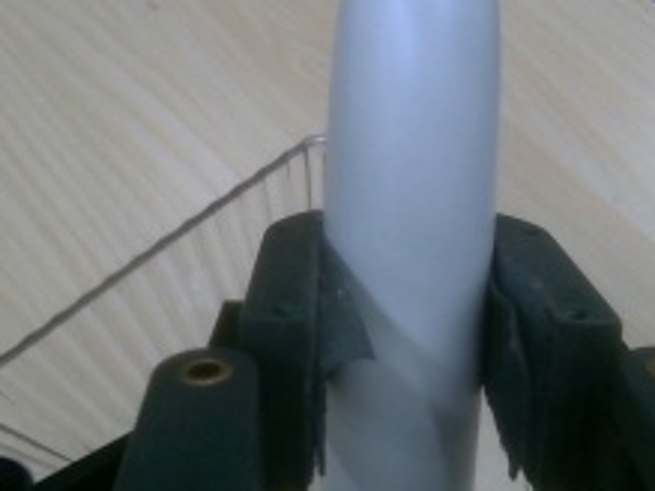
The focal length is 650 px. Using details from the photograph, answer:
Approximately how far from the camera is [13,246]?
252 millimetres

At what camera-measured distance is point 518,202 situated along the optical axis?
269 mm

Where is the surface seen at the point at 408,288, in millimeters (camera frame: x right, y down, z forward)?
(11, 6, 86)

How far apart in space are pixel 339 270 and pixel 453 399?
23 millimetres

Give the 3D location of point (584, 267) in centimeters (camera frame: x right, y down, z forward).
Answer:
(10.1, 0.9, 25.4)

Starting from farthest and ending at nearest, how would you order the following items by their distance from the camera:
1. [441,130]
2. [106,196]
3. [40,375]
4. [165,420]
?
[106,196] → [40,375] → [441,130] → [165,420]

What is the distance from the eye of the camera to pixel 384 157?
0.276 feet

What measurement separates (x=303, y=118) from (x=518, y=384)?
8.78 inches

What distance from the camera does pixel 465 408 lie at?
0.297 ft

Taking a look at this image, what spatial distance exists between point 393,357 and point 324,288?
0.013 metres

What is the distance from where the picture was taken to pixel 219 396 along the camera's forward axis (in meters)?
0.065

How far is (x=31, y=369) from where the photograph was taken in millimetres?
230

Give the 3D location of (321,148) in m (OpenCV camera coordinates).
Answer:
(-0.002, -0.042, 0.277)

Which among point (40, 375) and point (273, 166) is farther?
point (273, 166)

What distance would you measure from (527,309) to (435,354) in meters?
0.015

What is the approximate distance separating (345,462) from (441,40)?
5.9cm

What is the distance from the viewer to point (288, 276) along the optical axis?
8.1 centimetres

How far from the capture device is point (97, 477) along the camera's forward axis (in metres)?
0.067

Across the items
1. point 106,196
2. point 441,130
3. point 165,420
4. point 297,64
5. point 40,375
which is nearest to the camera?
point 165,420

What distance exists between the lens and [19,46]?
0.303m

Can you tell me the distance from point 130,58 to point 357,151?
9.68 inches

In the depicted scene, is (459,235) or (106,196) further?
(106,196)

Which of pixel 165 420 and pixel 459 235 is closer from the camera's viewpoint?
pixel 165 420
